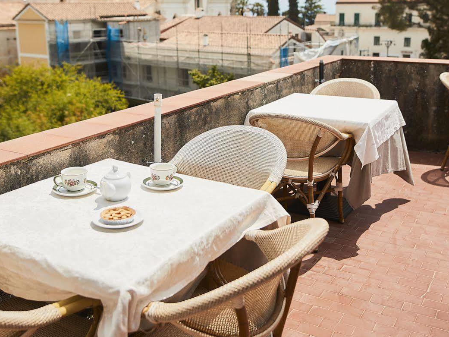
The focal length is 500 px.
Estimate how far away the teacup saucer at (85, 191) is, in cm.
203.5
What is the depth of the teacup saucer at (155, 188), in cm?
213.1
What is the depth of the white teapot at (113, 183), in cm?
193.6
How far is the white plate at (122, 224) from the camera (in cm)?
171.7
